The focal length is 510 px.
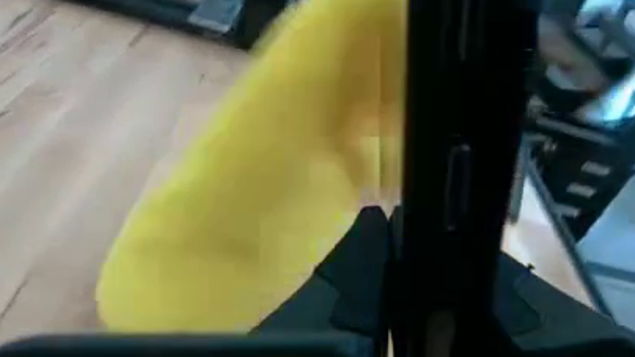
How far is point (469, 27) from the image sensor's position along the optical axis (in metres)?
0.060

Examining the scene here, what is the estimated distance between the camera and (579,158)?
0.732m

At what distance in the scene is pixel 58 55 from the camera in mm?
542

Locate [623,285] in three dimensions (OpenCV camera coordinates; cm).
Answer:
(120.8, 42.4, 192.6)

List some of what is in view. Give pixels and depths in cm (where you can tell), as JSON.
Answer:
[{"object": "smartphone", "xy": [447, 80], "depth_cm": 6.3}, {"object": "cloth", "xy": [264, 189]}]

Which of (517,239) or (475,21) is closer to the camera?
(475,21)

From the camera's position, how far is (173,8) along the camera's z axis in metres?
0.675

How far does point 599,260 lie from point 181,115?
2.028 meters

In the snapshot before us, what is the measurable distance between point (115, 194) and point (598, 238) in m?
2.243

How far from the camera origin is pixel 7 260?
0.340m

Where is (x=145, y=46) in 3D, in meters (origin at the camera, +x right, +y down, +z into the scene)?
(-0.201, -0.156, 0.609)

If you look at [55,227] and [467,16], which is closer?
[467,16]

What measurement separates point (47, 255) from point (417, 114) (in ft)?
1.131

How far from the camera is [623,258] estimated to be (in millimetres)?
2078

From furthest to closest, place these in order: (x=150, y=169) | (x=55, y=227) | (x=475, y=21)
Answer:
(x=150, y=169), (x=55, y=227), (x=475, y=21)

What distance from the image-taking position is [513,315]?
6.3 centimetres

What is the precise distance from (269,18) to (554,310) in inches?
25.35

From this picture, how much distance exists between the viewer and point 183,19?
2.161 feet
